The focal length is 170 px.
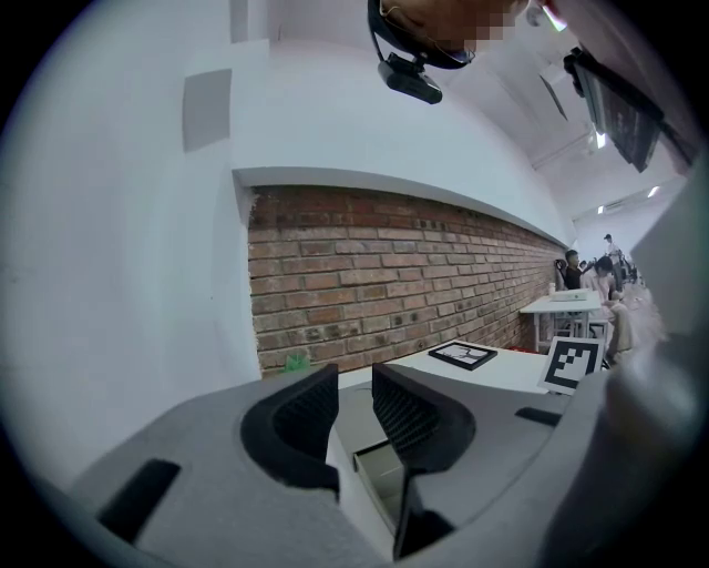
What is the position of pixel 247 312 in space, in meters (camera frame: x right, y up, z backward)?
(-0.327, -0.090, -0.450)

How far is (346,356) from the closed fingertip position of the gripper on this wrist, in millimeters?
483

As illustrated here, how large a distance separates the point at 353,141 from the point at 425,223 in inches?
18.89

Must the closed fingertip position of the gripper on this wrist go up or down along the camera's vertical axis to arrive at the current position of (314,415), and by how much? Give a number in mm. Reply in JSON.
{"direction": "down", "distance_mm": 21}

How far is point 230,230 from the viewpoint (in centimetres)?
39.0

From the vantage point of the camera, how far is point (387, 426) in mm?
85

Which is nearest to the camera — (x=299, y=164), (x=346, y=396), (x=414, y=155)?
(x=346, y=396)

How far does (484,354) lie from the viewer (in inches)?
17.96

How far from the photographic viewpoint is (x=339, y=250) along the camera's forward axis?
593mm

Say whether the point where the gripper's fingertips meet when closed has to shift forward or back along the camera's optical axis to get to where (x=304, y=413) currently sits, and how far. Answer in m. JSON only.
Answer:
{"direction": "back", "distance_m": 0.040}

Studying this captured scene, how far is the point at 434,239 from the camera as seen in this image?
29.37 inches

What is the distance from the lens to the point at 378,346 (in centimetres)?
58.7

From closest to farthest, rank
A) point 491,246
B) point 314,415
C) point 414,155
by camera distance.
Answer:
point 314,415
point 414,155
point 491,246

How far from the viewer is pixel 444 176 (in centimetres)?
62.2

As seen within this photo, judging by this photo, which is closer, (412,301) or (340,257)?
(340,257)

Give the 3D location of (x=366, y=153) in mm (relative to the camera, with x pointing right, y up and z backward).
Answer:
(37, 455, -501)

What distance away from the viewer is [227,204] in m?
0.36

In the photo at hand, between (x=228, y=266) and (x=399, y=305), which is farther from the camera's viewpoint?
(x=399, y=305)

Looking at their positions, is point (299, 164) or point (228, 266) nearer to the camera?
point (228, 266)

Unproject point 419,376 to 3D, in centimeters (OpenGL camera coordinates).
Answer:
(3.6, -5.3, -8.3)

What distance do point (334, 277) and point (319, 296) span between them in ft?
0.27

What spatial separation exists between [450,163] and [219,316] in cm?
107.2

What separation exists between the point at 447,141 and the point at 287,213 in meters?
0.93

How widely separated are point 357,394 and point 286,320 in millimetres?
316

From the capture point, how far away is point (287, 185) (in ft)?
1.84

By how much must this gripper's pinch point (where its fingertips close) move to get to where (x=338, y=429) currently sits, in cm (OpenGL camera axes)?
(-3.6, -18.5, -10.7)

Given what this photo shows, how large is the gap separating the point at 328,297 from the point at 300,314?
0.11 metres
